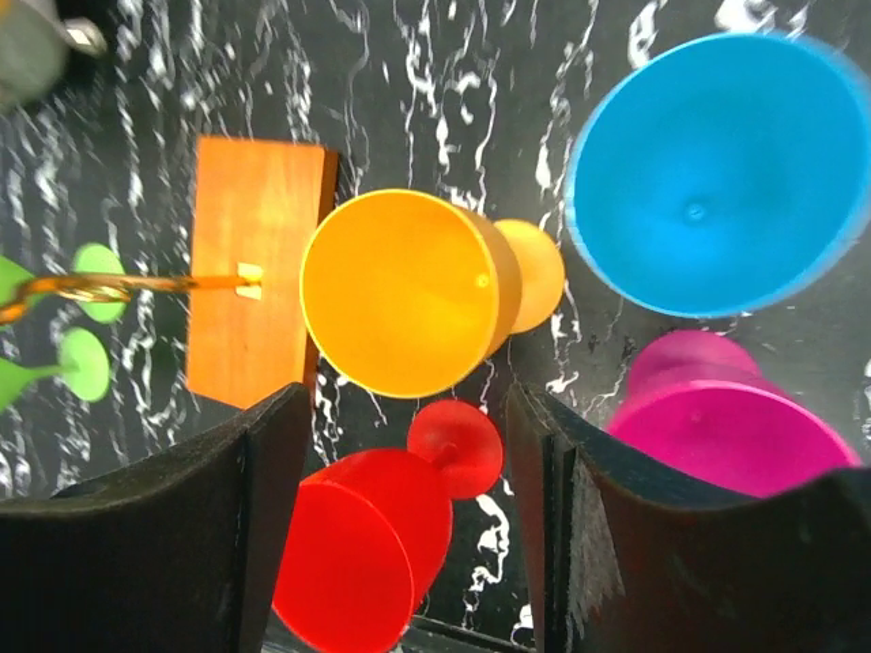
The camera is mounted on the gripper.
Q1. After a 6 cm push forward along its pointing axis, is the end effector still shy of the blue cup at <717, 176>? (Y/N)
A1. Y.

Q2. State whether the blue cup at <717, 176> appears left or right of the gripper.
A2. Right.

